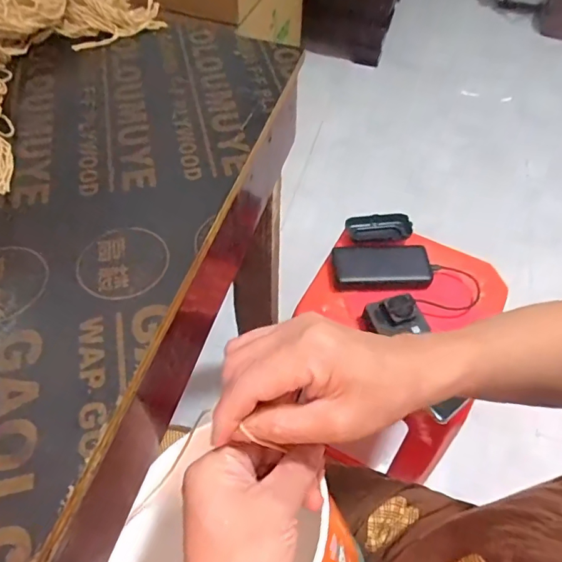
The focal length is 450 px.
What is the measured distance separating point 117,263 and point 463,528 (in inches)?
11.43

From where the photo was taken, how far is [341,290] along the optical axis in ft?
2.343

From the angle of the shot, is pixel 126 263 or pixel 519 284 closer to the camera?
pixel 126 263

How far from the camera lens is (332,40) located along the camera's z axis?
182.5 cm

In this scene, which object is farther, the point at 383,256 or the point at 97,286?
the point at 383,256

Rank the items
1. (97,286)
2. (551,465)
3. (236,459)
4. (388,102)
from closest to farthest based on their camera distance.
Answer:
(236,459) → (97,286) → (551,465) → (388,102)

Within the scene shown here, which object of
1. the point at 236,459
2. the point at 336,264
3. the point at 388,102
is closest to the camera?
the point at 236,459

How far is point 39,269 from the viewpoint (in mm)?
309

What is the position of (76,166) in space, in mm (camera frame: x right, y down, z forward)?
(-166, -93, 364)

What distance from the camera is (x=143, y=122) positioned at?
1.299 ft

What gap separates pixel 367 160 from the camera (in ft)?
5.405

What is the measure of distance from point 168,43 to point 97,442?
399mm

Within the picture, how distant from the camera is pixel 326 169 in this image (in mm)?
1629

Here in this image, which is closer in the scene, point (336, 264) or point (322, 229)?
point (336, 264)

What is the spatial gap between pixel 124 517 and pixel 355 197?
1.515 m

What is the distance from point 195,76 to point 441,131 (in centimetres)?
150.1

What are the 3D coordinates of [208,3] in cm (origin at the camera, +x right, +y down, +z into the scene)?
(-18.0, -68.4, 111.0)

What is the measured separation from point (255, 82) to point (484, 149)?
5.283 feet

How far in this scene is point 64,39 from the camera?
462 millimetres

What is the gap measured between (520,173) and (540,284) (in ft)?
1.455

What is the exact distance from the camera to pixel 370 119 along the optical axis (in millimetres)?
1606

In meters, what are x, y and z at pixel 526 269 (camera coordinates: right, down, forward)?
(0.959, -0.045, 1.763)

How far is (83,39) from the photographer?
46.5 cm
